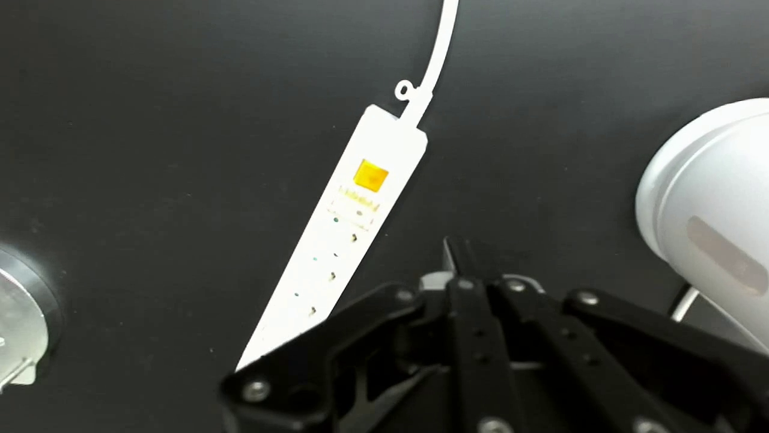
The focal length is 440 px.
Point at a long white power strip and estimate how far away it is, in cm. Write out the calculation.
Pixel: (382, 154)
Edge pixels: (331, 176), (392, 207)
Apparent span = √((392 − 331)² + (207 − 176)²) = 68 px
True span ≈ 5.0 cm
Distance from the camera = focal length × true span ÷ apparent span = 440 × 5.0 ÷ 68 = 32.4 cm
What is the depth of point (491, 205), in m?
0.35
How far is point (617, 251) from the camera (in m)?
0.36
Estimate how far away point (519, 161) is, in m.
0.34
